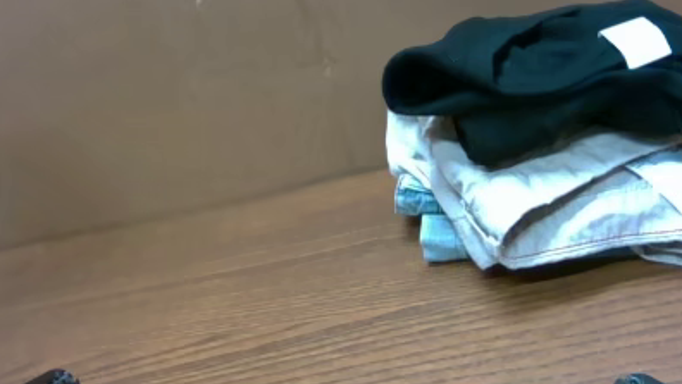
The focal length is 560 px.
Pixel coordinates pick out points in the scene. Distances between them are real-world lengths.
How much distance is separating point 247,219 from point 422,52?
0.336 meters

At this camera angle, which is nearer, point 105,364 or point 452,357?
point 452,357

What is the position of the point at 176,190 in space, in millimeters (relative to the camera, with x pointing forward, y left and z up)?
(682, 200, 2)

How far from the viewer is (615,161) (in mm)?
353

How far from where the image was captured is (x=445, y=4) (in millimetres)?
547

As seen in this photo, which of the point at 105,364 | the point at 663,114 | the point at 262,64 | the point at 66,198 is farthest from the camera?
the point at 66,198

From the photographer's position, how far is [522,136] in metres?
0.354

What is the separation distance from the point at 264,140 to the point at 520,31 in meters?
0.331

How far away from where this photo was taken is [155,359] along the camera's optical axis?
1.449 ft

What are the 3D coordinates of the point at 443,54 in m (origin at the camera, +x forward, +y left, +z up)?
(0.356, -0.065, 0.088)

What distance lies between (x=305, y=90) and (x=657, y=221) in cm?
37.2

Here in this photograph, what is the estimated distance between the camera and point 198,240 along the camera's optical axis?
0.614m

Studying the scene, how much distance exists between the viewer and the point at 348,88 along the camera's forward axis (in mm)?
599

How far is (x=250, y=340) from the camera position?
427 millimetres

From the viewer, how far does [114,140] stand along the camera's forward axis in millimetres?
655

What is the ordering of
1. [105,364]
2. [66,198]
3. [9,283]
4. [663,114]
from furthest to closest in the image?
[66,198] > [9,283] > [105,364] > [663,114]

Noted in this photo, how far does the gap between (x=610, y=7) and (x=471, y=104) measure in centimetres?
13.4

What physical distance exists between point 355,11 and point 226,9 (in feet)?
0.428

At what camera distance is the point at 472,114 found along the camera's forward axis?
35.8 cm

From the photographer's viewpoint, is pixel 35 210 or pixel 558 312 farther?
pixel 35 210

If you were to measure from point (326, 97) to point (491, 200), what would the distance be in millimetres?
292

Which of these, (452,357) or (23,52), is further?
(23,52)

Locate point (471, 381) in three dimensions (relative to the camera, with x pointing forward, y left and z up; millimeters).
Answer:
(328, -77, -112)
